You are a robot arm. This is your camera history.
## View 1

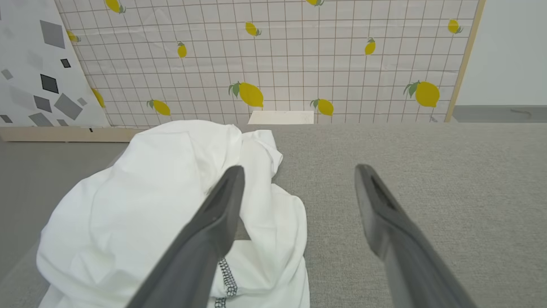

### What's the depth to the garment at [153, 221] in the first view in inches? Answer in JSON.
{"estimate_in": 9.1}

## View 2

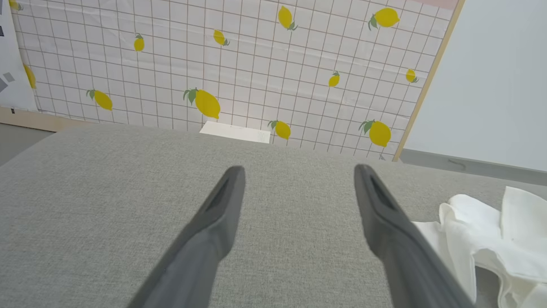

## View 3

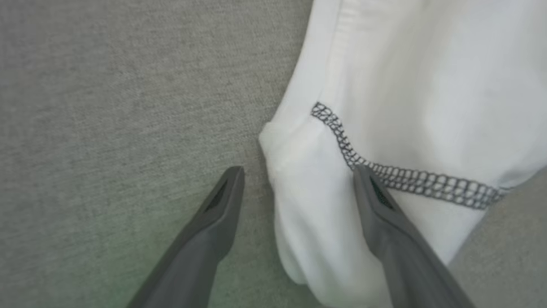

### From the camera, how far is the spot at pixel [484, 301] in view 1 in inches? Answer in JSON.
{"estimate_in": 8.1}

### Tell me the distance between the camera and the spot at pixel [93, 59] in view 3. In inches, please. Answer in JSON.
{"estimate_in": 5.0}

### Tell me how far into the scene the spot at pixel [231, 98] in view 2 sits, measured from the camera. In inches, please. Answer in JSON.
{"estimate_in": 36.9}

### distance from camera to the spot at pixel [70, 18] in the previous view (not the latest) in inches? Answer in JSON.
{"estimate_in": 32.6}

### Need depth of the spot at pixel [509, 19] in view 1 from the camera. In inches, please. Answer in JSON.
{"estimate_in": 36.0}

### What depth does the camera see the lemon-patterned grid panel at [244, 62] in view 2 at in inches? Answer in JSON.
{"estimate_in": 34.5}

